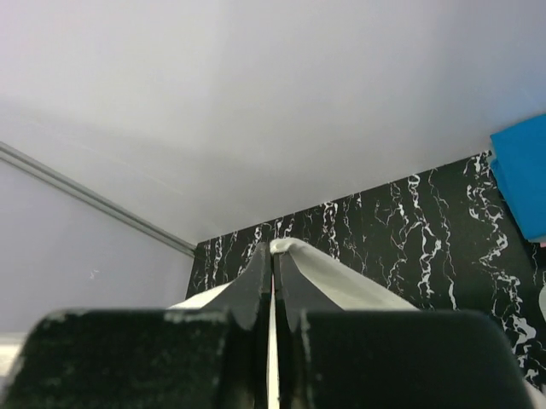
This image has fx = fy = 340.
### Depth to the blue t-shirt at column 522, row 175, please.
approximately 54.2 cm

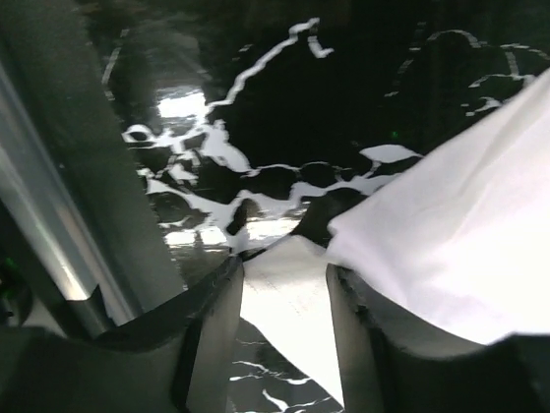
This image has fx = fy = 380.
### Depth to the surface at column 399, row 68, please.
approximately 11.1 cm

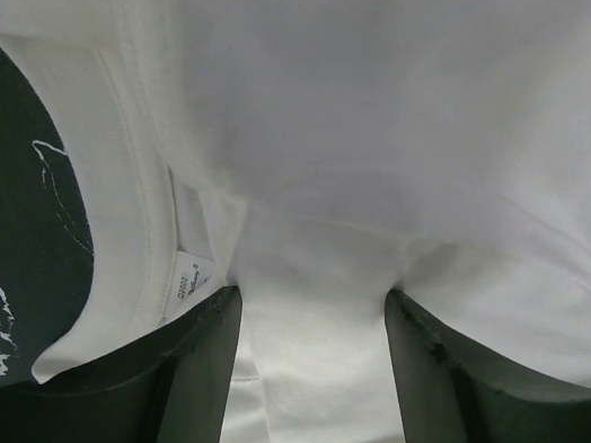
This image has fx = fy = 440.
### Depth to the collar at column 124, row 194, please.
approximately 14.5 cm

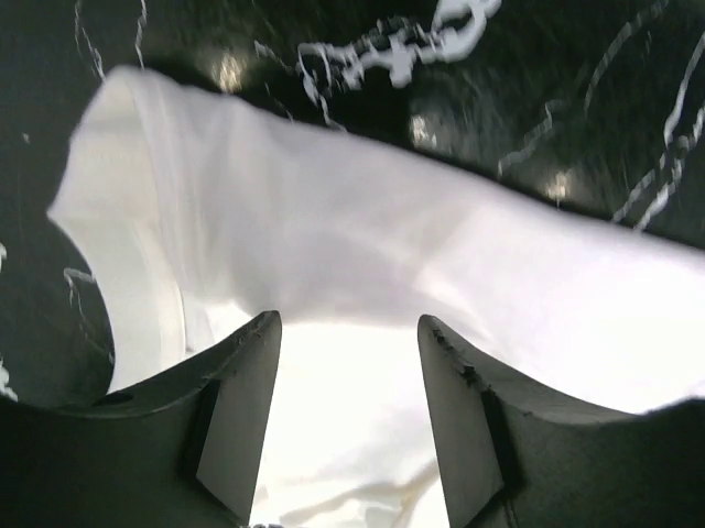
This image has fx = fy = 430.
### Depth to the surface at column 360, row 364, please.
approximately 19.4 cm

